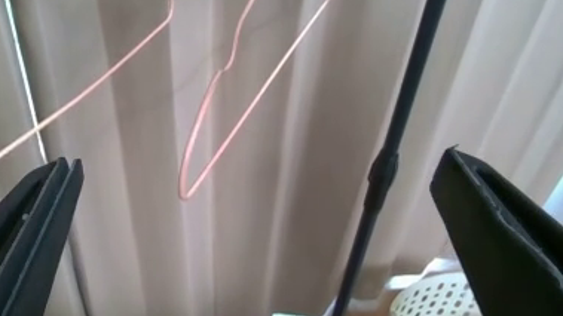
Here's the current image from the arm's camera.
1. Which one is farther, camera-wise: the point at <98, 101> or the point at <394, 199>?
point at <394, 199>
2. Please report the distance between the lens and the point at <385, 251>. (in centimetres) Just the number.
134.1
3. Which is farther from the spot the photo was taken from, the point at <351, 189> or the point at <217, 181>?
point at <351, 189>
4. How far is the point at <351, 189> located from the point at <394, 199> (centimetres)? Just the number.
16.6
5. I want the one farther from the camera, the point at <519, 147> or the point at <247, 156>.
point at <519, 147>
